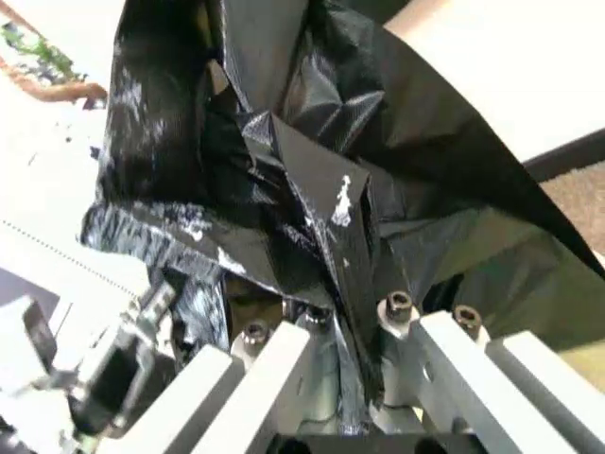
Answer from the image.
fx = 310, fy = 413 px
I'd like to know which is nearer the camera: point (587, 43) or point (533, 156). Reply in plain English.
Pretty sure it's point (587, 43).
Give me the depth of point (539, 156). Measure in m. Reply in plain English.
That's 0.548 metres.
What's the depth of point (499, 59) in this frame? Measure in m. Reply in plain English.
The camera is 0.460 metres from point (499, 59).
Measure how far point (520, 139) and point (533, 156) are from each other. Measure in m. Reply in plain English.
It comes to 0.044 metres.
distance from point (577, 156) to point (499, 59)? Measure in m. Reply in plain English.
Somewhere around 0.215 metres.
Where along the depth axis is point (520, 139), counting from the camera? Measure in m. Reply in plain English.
I'd say 0.536 metres.
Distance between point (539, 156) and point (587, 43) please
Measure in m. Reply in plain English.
Roughly 0.165 metres in a straight line.
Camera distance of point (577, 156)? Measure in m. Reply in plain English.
Looks like 0.526 metres.
